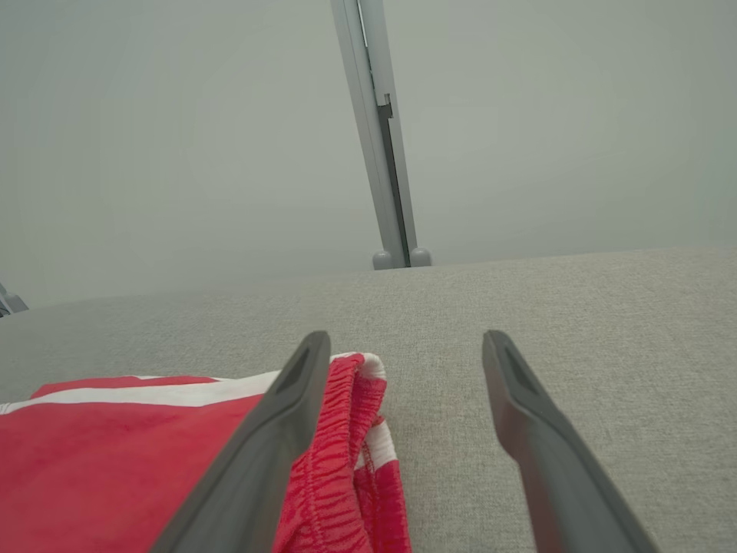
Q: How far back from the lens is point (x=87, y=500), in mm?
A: Its depth is about 193 millimetres.
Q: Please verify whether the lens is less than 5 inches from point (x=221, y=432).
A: no
